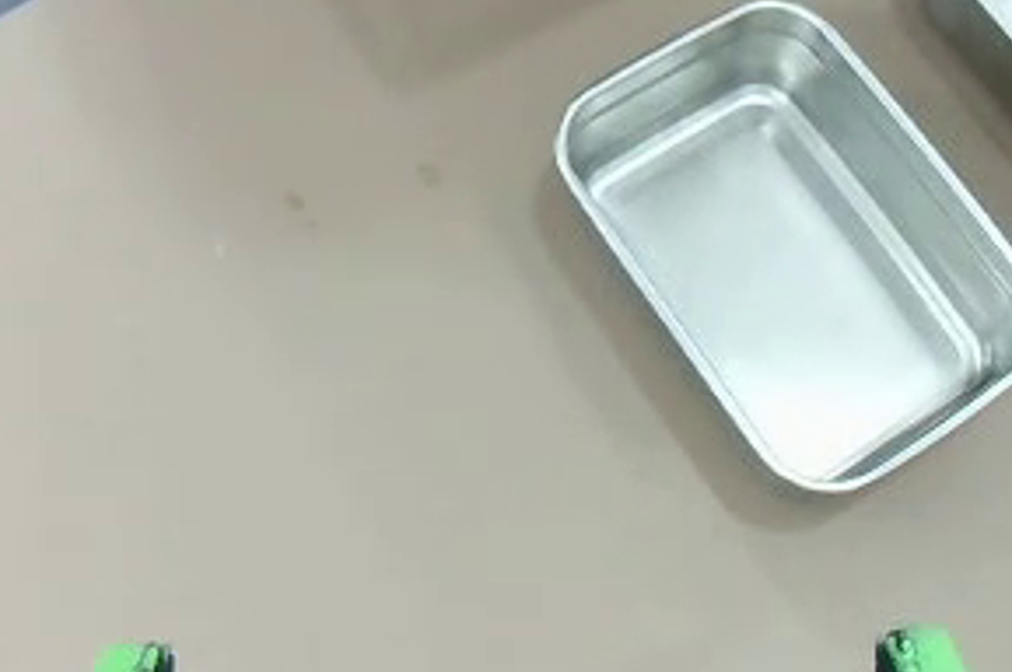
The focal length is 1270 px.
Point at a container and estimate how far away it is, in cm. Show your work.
Position in the image: (842, 292)
Opposite edges: (671, 330), (931, 146)
Size in pixels = √((931 − 671)² + (330 − 146)²) = 319 px
True size ≈ 12.8 cm
Distance = focal length × true size ÷ size in pixels = 1270 × 12.8 ÷ 319 = 51.0 cm
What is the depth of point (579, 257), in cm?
52.2
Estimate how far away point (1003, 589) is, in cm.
46.6
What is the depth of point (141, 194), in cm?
54.3
